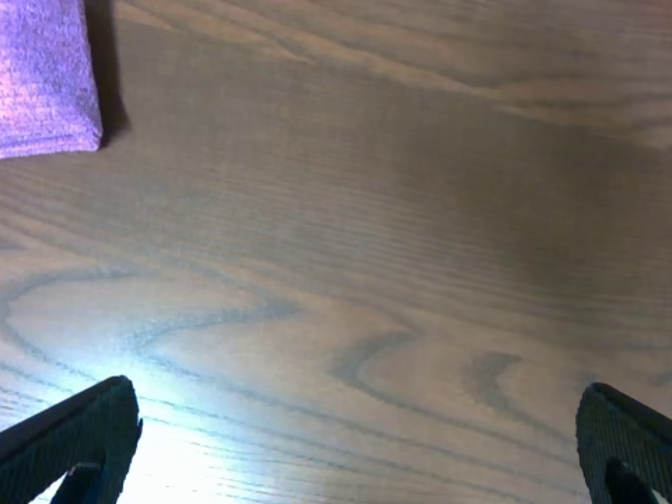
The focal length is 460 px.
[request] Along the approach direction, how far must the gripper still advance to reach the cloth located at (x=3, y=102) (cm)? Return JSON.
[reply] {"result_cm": 21.3}
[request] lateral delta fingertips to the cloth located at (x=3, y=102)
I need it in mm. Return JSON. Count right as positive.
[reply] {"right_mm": -214}
